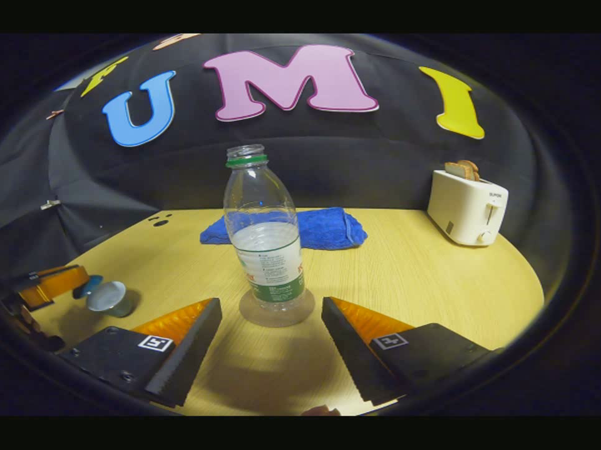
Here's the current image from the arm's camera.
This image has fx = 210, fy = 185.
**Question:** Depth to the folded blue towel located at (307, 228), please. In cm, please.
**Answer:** 45

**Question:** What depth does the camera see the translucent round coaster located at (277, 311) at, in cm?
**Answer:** 24

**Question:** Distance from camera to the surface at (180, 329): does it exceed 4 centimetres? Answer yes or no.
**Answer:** yes

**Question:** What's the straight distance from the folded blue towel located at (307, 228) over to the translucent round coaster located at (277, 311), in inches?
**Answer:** 10

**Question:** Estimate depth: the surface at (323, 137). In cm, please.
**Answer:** 43

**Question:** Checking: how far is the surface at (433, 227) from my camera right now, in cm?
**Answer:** 44

